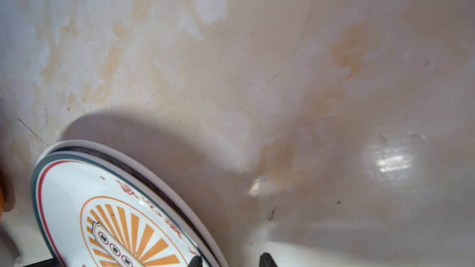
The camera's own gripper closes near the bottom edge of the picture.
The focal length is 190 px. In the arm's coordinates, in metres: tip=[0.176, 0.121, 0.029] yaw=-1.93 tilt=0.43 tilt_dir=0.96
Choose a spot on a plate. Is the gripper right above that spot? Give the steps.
Plate: pixel (118, 242)
Where the gripper would land: (243, 236)
Offset right in the picture: about -0.096 m
Offset up in the picture: about -0.031 m
Picture right, in the arm's axes = (cos(yaw), sin(yaw)) = (cos(-1.93), sin(-1.93)) = (-0.352, -0.936)
Picture up, in the arm's axes = (-sin(yaw), cos(yaw)) = (0.936, -0.352)
Move = offset right * picture right + offset up * picture up = -0.096 * (-0.352, -0.936) + (-0.031) * (0.936, -0.352) = (0.005, 0.101) m
Target = tip + move = (0.176, 0.121) + (0.005, 0.101) = (0.181, 0.222) m
Length of the move = sqrt(0.005^2 + 0.101^2) = 0.101 m
Lined up (within 0.02 m)? 0.101 >= 0.02, so no
